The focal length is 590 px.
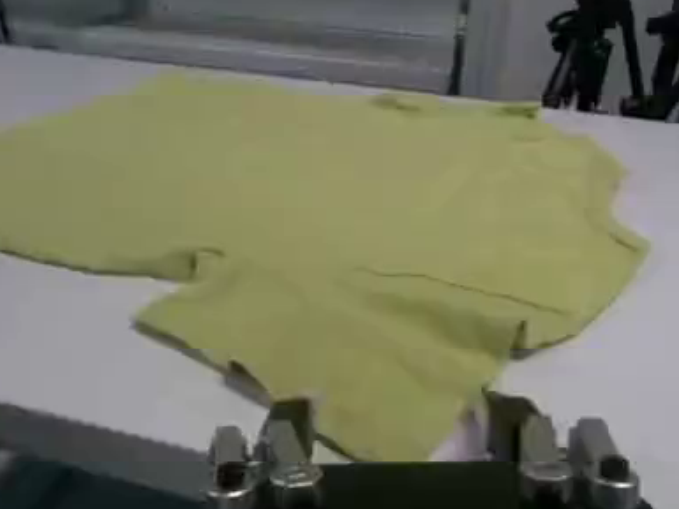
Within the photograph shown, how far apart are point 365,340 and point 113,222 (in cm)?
18.8

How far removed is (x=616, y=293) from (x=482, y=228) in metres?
0.10

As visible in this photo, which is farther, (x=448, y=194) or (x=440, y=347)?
(x=448, y=194)

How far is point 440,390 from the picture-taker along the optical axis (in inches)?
9.48

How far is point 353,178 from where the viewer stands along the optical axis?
17.58 inches

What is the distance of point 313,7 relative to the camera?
1.52m

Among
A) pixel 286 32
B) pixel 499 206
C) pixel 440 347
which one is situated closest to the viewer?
pixel 440 347

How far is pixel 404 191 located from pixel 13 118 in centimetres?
37.1

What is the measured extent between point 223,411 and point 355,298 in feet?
0.32

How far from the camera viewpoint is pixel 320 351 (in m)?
0.26

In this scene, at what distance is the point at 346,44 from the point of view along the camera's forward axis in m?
1.29

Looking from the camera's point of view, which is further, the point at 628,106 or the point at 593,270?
the point at 628,106

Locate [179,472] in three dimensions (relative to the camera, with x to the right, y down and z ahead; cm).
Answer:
(-6.0, 8.3, 22.2)

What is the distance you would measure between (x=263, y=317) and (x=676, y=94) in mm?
1165

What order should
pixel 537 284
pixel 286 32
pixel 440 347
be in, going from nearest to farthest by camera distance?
pixel 440 347, pixel 537 284, pixel 286 32

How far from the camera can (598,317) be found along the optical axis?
299mm

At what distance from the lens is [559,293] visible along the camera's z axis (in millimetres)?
312

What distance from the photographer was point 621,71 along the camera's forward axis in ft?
4.58

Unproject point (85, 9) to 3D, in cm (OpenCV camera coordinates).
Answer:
(-60.2, -58.2, 147.8)

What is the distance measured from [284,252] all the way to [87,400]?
0.14 m

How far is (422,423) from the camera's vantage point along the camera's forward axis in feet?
0.73

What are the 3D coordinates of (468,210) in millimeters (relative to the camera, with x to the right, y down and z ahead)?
(91, -31, 406)

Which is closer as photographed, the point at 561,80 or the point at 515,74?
the point at 561,80
